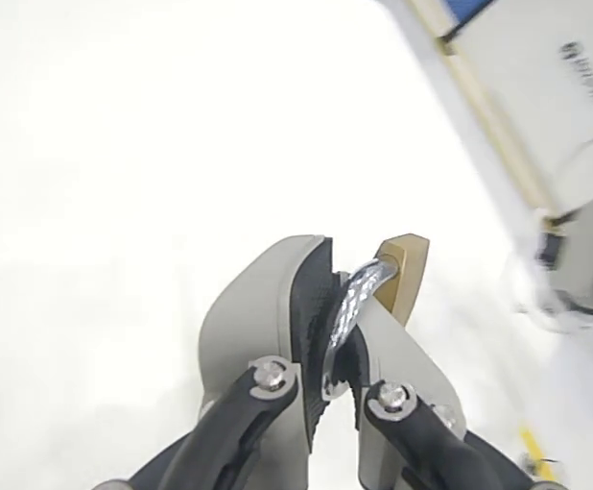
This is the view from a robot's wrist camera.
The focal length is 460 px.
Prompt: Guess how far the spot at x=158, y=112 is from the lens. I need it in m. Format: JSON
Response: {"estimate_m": 0.345}

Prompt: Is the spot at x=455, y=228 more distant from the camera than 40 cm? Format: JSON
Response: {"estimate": true}

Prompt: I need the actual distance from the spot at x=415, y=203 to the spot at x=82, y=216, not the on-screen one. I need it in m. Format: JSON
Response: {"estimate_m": 0.375}

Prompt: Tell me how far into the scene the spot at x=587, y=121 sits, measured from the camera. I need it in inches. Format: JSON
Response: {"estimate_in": 109.9}

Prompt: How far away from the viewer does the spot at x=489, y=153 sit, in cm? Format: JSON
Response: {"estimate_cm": 297.0}

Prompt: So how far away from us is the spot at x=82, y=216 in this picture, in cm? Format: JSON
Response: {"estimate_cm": 27.5}

